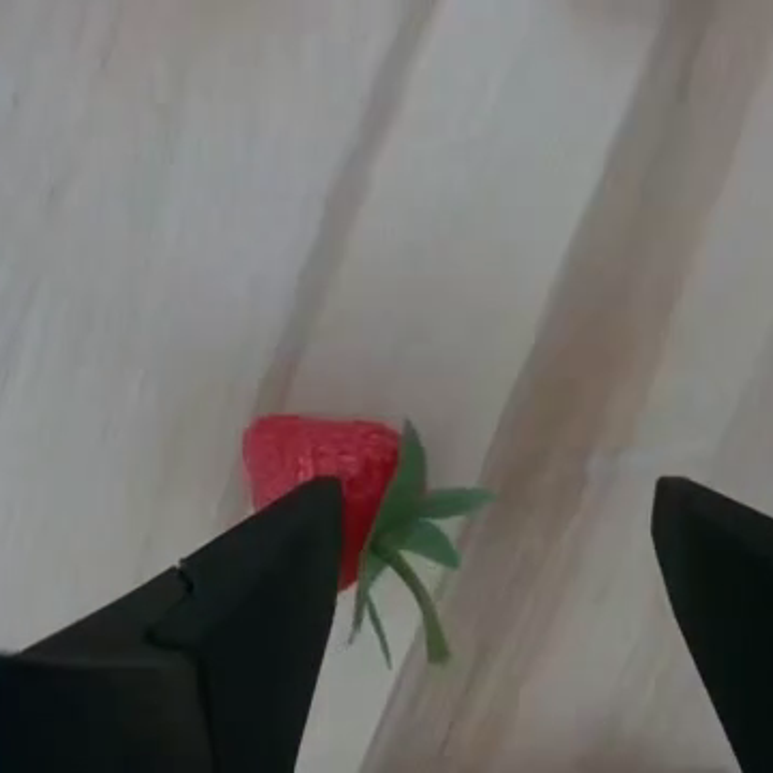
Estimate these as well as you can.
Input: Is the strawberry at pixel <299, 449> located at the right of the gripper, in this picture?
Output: no
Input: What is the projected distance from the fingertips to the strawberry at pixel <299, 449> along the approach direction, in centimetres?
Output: Approx. 2.0 cm.
